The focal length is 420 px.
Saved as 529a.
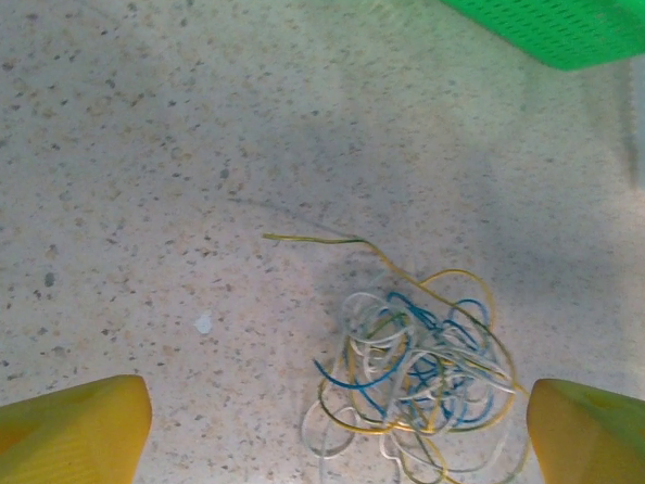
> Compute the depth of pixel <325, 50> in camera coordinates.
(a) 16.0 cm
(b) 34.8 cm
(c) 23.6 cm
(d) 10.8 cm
c
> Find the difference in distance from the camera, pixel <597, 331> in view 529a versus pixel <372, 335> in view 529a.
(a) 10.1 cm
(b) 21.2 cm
a
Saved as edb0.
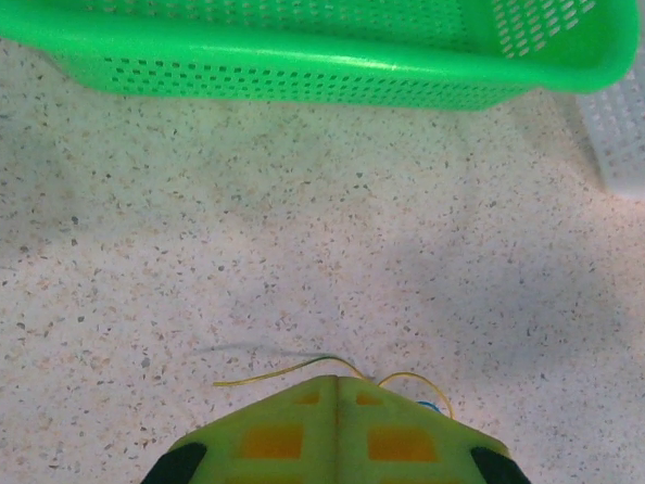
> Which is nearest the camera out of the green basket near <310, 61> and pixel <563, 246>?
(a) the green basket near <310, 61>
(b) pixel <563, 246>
a
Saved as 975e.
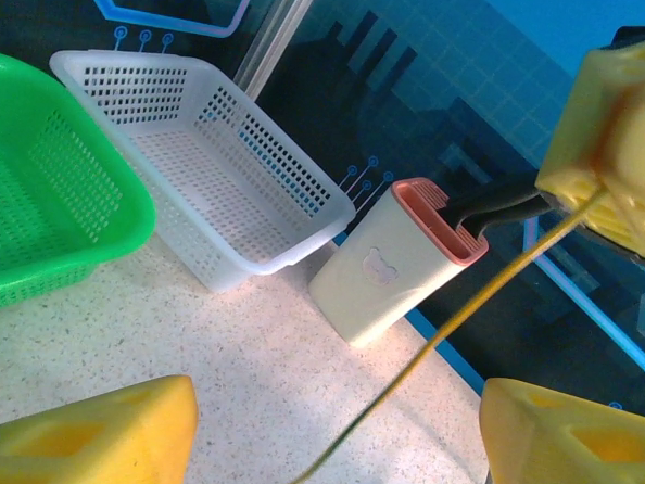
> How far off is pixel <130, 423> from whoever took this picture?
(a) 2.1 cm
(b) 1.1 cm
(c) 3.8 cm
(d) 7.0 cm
d
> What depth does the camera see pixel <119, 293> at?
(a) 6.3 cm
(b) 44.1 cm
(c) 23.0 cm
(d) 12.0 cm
b
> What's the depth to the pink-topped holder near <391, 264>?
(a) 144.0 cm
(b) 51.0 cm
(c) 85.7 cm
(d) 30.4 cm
b
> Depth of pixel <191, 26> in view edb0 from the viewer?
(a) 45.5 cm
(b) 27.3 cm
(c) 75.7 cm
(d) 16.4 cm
d
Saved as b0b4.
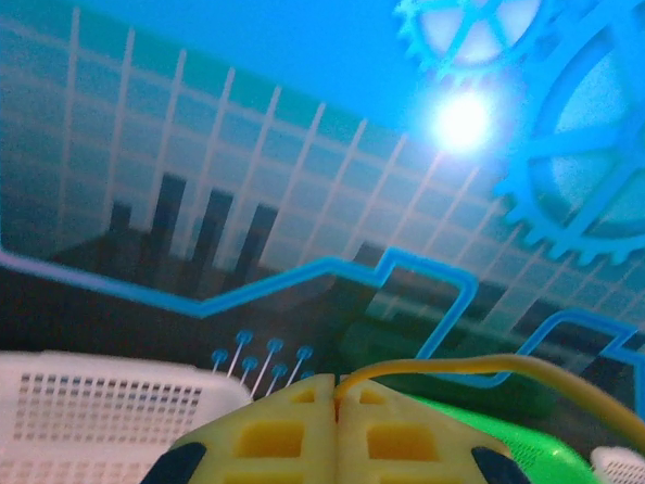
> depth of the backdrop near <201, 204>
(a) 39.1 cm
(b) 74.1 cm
a
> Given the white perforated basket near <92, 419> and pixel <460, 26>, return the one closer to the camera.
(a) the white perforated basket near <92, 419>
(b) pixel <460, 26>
b
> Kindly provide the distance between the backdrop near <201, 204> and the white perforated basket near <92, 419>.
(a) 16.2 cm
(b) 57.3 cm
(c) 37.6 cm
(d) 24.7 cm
d
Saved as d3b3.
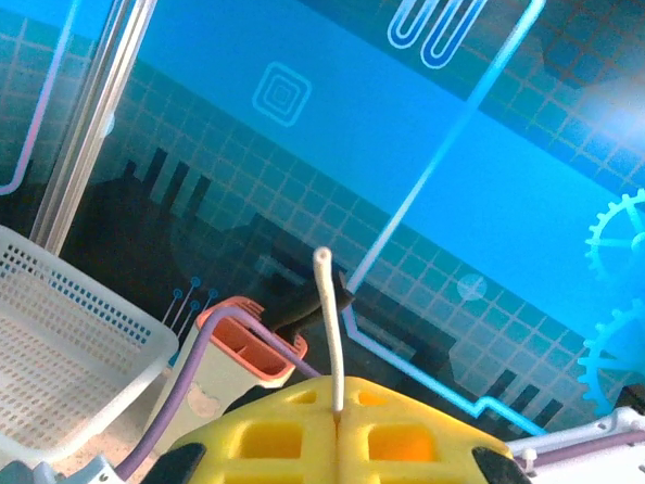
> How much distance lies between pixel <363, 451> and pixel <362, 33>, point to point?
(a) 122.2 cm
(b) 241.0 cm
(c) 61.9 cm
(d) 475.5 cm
c
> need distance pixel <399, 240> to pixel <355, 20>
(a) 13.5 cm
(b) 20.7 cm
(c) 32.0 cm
c
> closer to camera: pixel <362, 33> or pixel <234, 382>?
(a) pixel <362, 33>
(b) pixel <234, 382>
b
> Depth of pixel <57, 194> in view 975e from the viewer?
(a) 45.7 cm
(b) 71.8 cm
a
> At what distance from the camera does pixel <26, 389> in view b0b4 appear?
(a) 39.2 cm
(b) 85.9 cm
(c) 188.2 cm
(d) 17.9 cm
a
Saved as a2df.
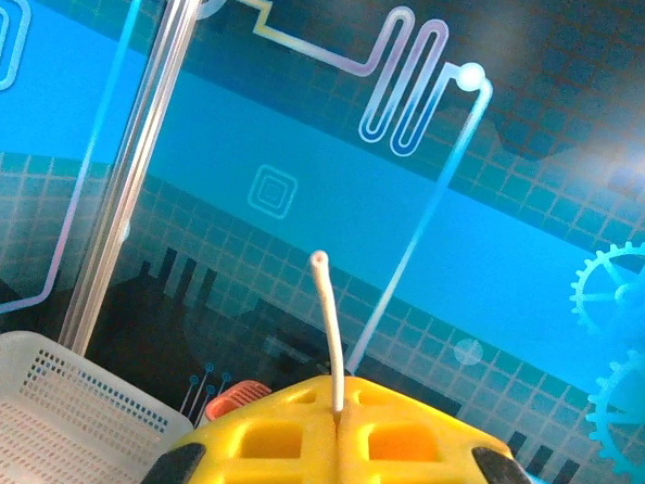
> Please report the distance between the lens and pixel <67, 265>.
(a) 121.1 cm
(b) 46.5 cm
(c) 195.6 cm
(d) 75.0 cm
d
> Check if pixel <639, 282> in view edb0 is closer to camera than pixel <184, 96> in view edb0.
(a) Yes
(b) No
b
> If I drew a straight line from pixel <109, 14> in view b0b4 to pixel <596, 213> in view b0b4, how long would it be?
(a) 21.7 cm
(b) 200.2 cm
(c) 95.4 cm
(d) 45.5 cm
d
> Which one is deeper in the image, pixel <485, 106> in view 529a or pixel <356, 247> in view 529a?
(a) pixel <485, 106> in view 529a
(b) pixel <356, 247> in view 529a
a
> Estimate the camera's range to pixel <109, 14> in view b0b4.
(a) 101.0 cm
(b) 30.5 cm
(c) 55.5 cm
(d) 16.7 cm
b
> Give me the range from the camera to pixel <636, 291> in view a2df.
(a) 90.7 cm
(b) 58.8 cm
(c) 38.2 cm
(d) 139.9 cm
b
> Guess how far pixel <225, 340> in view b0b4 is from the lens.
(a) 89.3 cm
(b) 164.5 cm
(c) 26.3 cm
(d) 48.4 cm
d
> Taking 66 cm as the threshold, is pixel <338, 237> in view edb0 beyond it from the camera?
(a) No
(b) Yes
a
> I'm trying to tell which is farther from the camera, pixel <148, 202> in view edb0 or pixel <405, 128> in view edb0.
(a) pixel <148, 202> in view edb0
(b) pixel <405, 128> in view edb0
b
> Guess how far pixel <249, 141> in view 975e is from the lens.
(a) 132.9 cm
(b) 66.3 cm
b
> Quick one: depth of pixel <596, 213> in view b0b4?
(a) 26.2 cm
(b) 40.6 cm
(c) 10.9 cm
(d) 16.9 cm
b
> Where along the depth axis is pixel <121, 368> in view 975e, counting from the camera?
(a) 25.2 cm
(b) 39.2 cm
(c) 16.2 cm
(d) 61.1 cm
b
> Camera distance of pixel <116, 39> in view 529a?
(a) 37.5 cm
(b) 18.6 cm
b
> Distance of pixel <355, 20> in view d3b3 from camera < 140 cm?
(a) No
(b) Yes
b
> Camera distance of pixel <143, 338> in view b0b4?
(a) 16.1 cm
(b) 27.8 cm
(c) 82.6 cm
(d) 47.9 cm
d
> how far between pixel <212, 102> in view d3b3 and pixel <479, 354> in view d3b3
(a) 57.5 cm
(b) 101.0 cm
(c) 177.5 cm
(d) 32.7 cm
a
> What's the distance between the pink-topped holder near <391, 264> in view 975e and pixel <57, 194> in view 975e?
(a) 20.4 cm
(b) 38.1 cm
b
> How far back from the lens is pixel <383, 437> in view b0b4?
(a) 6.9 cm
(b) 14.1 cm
a
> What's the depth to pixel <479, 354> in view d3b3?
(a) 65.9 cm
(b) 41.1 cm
a
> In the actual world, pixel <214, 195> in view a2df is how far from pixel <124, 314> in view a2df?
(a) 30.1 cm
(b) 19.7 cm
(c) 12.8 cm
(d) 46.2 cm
a
